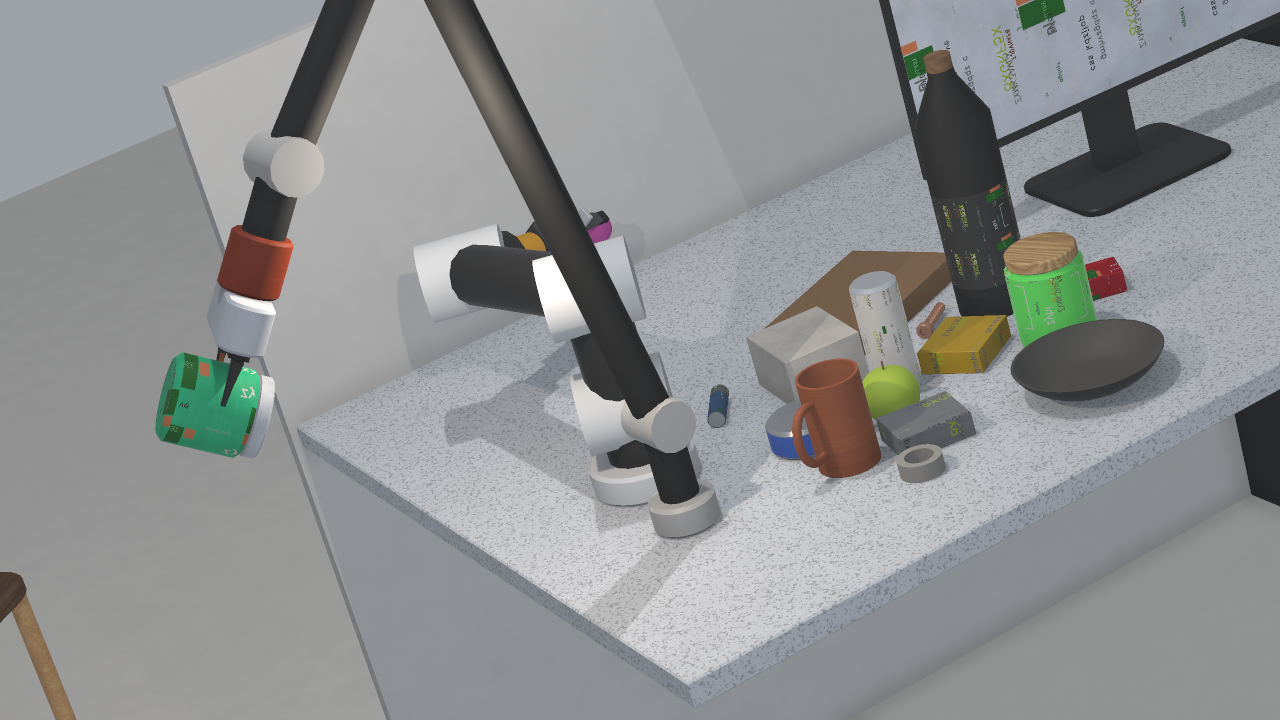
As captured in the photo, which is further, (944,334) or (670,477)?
(944,334)

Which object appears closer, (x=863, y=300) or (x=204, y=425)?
(x=204, y=425)

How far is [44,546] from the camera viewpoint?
5504mm

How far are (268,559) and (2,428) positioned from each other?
112.2cm

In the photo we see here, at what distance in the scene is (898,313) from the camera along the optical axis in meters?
3.279

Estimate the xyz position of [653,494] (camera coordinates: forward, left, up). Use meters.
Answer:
(3.179, -0.014, -0.142)

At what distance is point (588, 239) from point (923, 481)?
43.7 cm

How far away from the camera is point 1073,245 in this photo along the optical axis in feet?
10.763

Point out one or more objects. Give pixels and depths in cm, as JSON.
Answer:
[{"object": "battery", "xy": [718, 406], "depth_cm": 336.9}, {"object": "mug", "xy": [835, 419], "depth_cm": 314.5}]

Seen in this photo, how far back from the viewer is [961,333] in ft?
10.999

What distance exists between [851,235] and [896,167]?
0.675 feet

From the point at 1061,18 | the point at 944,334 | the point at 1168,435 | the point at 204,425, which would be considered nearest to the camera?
the point at 204,425

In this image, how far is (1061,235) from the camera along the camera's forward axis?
3.311 m

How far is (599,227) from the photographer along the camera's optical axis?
3620 millimetres

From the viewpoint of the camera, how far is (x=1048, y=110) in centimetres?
363.4

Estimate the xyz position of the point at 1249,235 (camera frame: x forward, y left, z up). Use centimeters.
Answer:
(345.0, -70.0, 14.3)

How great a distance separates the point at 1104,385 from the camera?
123.22 inches

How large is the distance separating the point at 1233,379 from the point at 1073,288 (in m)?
0.226
